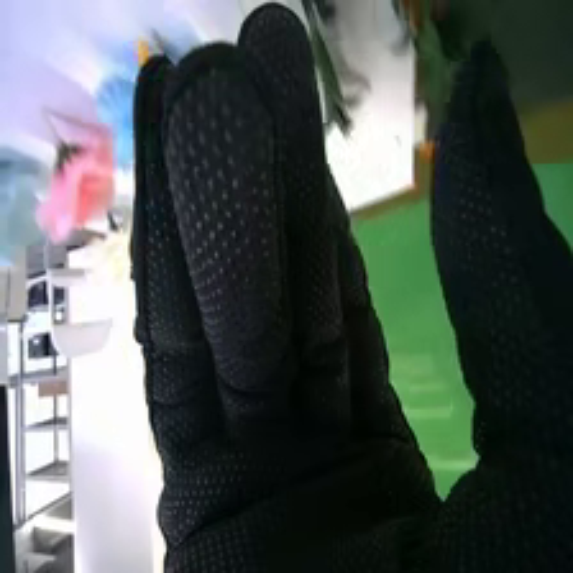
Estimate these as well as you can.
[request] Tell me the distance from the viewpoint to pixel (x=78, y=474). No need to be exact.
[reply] About 3.0 m.
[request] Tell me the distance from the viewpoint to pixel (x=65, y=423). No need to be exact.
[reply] About 3.9 m.
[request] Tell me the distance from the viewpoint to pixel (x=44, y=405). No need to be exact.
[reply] About 4.0 m.
